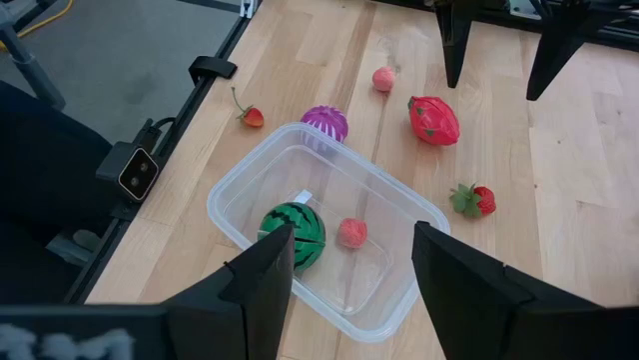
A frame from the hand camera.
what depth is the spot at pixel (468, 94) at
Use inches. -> approximately 17.1 inches
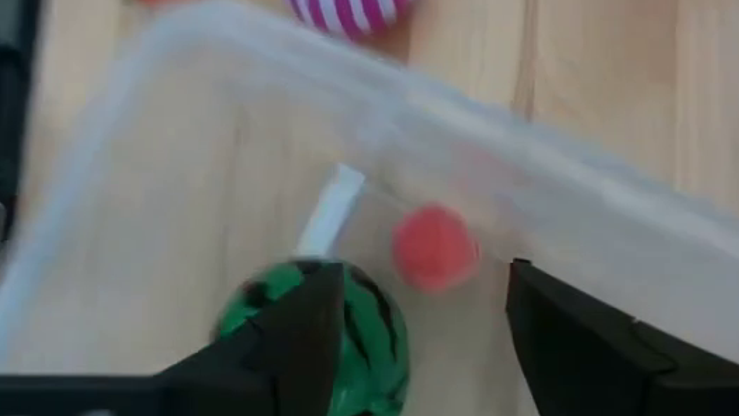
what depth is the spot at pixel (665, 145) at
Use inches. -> approximately 5.7 inches
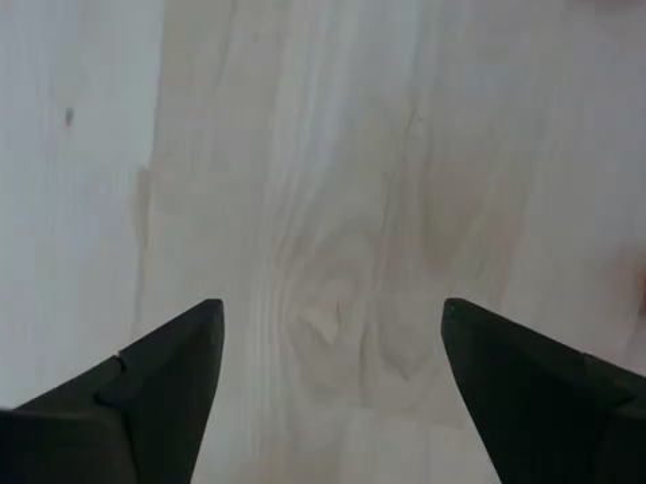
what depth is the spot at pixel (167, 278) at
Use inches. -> approximately 7.0 inches
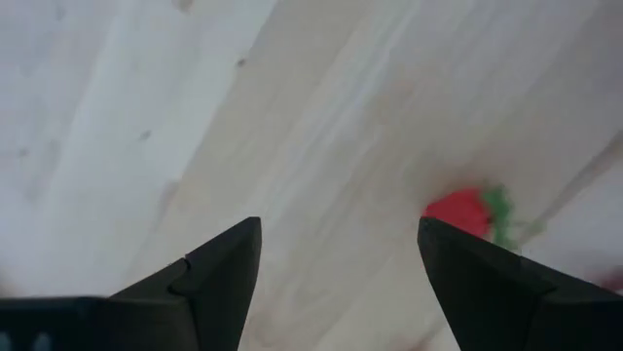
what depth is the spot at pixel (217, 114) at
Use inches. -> approximately 8.0 inches
